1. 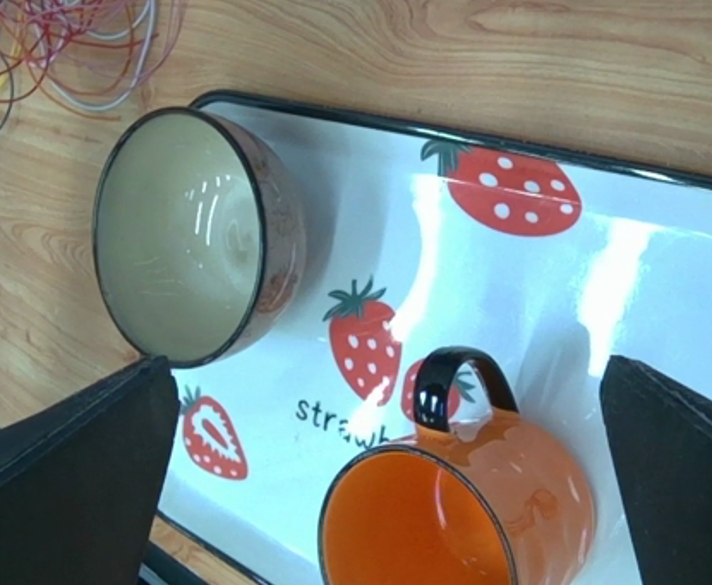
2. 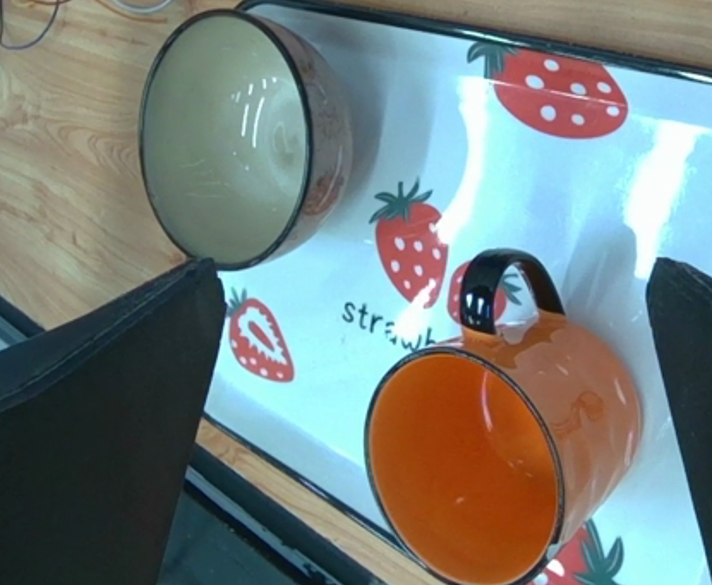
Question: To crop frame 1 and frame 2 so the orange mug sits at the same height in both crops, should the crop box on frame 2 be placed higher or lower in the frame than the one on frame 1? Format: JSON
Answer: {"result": "higher"}

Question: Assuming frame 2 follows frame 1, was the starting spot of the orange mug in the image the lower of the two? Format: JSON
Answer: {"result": "yes"}

